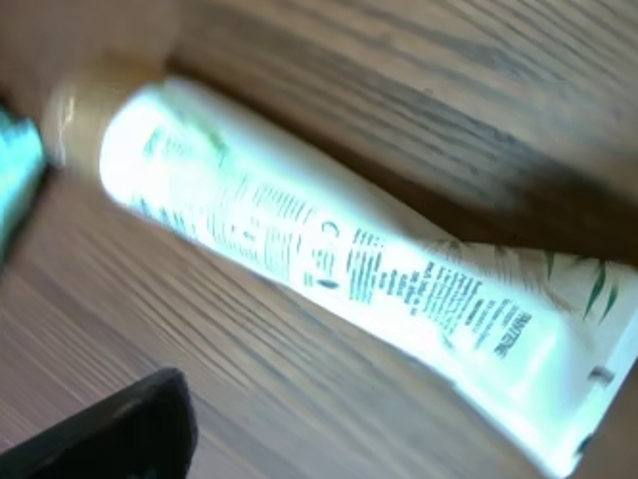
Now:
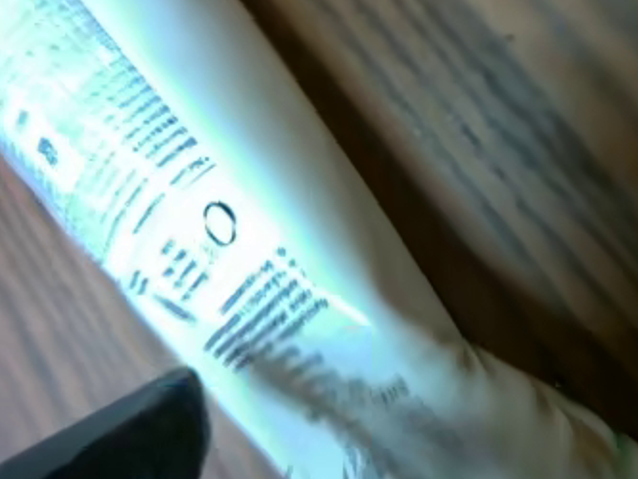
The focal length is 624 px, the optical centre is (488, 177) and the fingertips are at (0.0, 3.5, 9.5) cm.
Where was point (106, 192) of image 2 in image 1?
[278, 243]
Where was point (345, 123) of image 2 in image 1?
[367, 168]
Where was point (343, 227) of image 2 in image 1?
[380, 211]
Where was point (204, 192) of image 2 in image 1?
[318, 221]
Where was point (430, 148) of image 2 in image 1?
[415, 162]
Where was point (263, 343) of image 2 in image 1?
[371, 277]
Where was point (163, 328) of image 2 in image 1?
[328, 301]
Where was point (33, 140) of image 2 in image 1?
[240, 235]
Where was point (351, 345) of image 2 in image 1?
[404, 259]
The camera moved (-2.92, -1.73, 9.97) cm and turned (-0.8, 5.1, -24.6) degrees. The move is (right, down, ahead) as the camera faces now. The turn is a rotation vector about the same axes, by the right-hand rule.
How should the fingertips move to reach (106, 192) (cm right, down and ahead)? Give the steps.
Same point in image 1: (278, 243)
Lens distortion: small
With the camera's turn undone = (278, 243) rotated by (0.8, -5.1, 24.6) degrees = (209, 128)
Parallax in x = 209 - 106 = 103 px
Pixels from centre = 209 - 488 = -279 px
Depth = (focal length × move right - pixels from centre × move ahead) / parallax = (624 × (-2.92) - (-279) × 9.97) / 103 = (-1822.08 - (-2781.63)) / 103 = 959.55 / 103 = 9.3 cm
Right of the camera = (x - centre x) × depth / focal length = (106 - 488) × 9.3 / 624 = -5.7 cm
Down from the camera = (y - centre y) × depth / focal length = (192 - 177) × 9.3 / 624 = 0.2 cm
From the fingertips = (right, down, depth) - fingertips = (-5.7, 0.2, 9.3) - (0.0, 3.5, 9.5) = (-5.7, -3.3, -0.2) cm
Is that point where the fingertips would close? no
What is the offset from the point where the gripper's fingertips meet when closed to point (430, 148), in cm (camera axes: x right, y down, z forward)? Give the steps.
Same point in image 1: (415, 162)
Lens distortion: small
With the camera's turn undone = (415, 162) rotated by (0.8, -5.1, 24.6) degrees = (375, 112)
Parallax in x = 375 - 430 = -55 px
Pixels from centre = 375 - 488 = -113 px
Depth = (focal length × move right - pixels from centre × move ahead) / parallax = (624 × (-2.92) - (-113) × 9.97) / (-55) = (-1822.08 - (-1126.61)) / (-55) = -695.47 / (-55) = 12.6 cm
Right of the camera = (x - centre x) × depth / focal length = (430 - 488) × 12.6 / 624 = -1.2 cm
Down from the camera = (y - centre y) × depth / focal length = (148 - 177) × 12.6 / 624 = -0.6 cm
From the fingertips = (right, down, depth) - fingertips = (-1.2, -0.6, 12.6) - (0.0, 3.5, 9.5) = (-1.2, -4.1, 3.1) cm
Is that point where the fingertips would close? no
